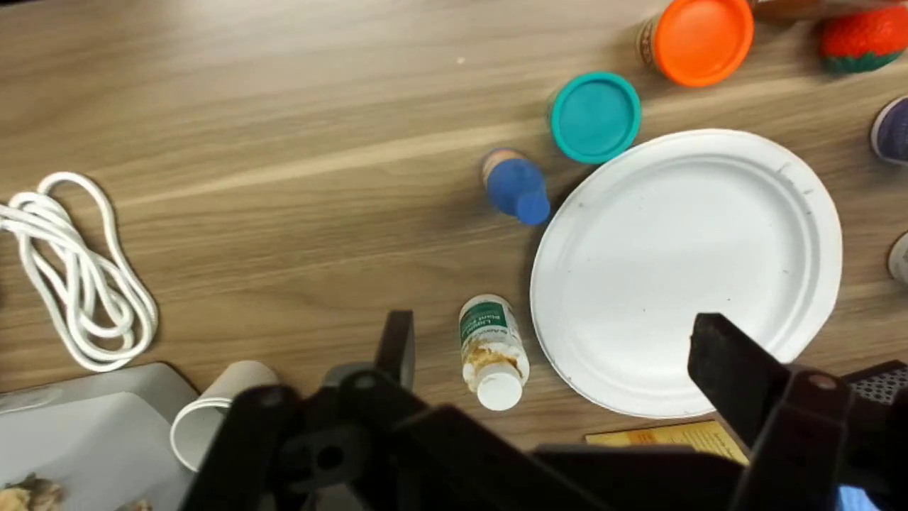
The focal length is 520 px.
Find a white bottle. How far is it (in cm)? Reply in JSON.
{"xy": [493, 355], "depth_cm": 31.0}
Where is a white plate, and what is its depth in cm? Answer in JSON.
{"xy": [695, 229], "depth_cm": 37.0}
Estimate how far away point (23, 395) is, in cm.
37.9
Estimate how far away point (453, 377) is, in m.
0.406
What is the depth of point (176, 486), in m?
0.337
